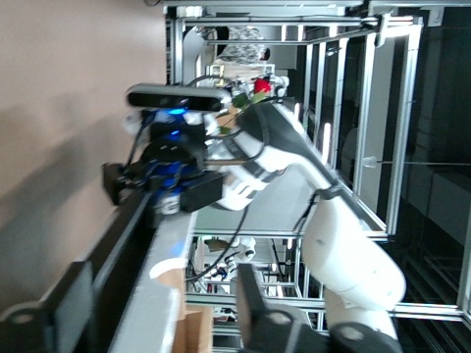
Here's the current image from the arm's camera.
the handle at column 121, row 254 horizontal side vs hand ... left
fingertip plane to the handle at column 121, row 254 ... 5.3cm
